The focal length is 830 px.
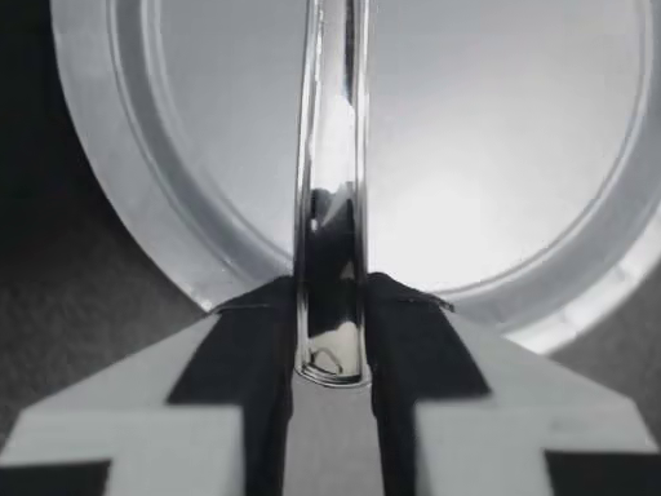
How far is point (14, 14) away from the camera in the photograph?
0.24m

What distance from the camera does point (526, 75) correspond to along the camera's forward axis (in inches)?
11.42

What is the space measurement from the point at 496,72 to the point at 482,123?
0.72 inches

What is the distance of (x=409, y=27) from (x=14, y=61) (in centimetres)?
12.6

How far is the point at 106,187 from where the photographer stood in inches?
9.78

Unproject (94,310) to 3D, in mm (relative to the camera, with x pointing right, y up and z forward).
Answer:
(-73, -19, 256)

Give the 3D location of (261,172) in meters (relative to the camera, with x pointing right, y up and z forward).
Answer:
(-0.022, 0.024, 0.265)

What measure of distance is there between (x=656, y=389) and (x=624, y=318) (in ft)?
0.11

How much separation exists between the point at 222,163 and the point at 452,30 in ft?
0.30

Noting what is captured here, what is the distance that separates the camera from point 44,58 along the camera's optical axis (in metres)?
0.25

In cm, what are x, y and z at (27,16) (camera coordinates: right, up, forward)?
(-9.0, 6.9, 24.6)

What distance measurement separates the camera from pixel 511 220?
293mm

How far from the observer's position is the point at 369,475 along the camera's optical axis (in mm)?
284

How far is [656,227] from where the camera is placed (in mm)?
306

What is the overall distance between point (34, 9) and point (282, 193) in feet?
0.30

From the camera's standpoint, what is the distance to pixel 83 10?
0.803 feet

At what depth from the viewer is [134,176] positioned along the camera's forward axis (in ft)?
0.82

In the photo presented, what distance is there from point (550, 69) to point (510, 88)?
0.02 meters
